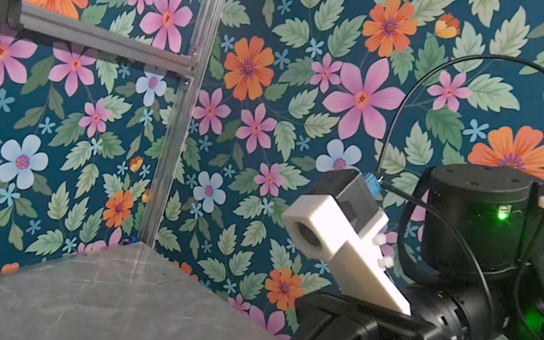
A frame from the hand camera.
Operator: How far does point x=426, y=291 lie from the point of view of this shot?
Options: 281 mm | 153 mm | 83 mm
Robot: 281 mm
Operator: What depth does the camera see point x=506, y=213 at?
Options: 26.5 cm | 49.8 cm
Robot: 26.5 cm
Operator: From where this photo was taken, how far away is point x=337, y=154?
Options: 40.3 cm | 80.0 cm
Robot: 80.0 cm
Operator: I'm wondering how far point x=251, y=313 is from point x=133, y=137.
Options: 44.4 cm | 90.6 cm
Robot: 44.4 cm
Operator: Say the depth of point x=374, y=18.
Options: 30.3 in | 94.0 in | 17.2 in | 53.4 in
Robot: 30.3 in
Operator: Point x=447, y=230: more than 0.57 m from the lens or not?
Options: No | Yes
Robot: No
